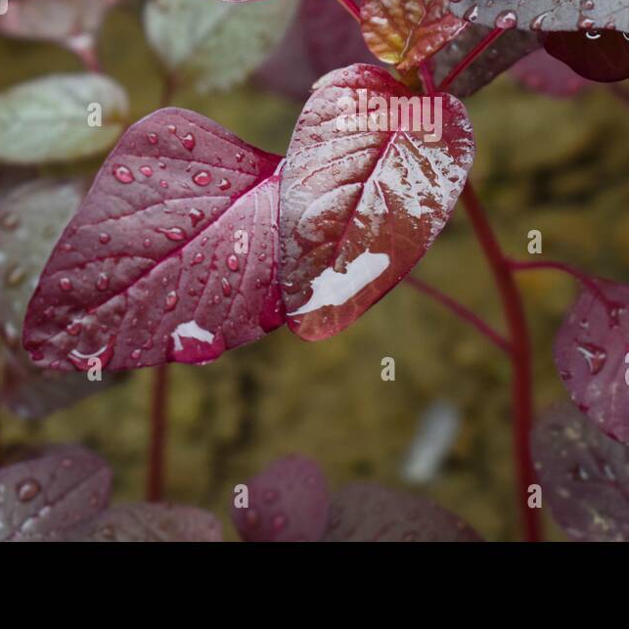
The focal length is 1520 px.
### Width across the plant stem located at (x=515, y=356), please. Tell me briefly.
Something like 0.003m.

